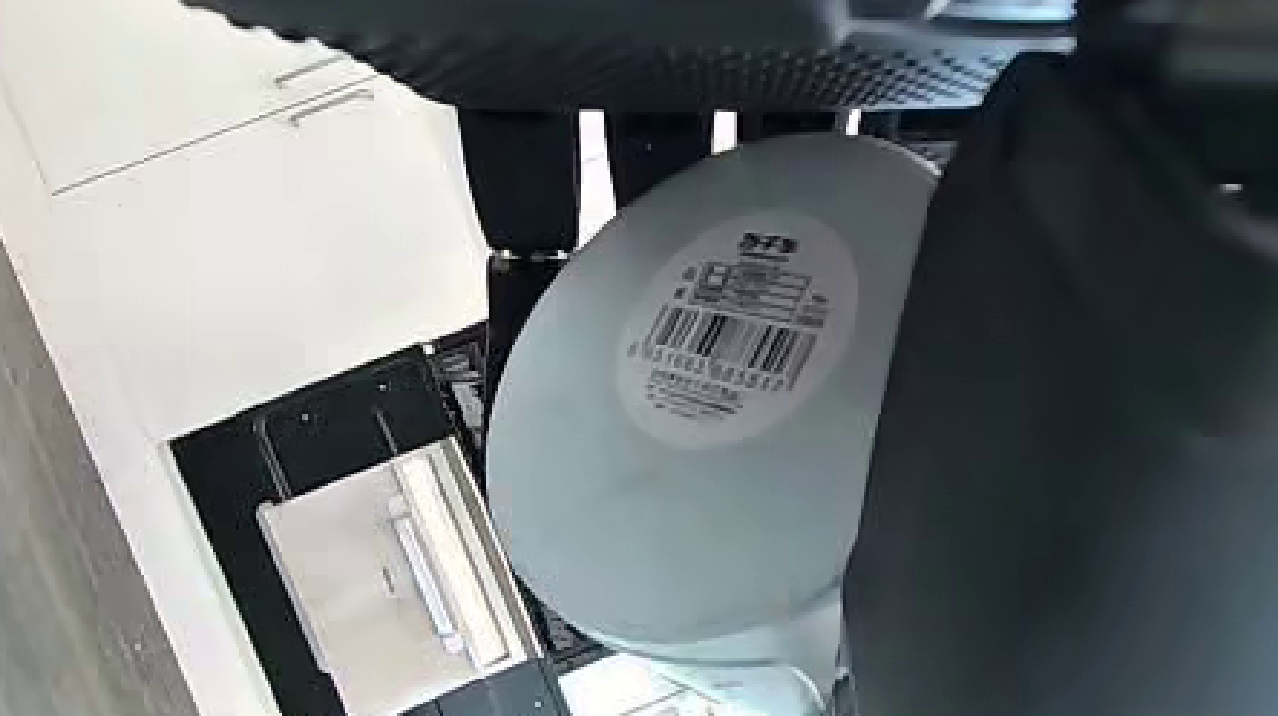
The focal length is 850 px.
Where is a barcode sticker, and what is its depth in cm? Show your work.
Location: (738, 334)
Endpoints: (665, 440), (812, 220)
Span in pixels = sqrt((812 - 665)**2 + (440 - 220)**2) = 265 px
Actual span ~ 3.0 cm
Distance from the camera = focal length * actual span / span in pixels = 850 * 3.0 / 265 = 9.6 cm
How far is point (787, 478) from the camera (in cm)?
8.4
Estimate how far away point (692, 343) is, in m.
0.098
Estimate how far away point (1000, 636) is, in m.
0.052
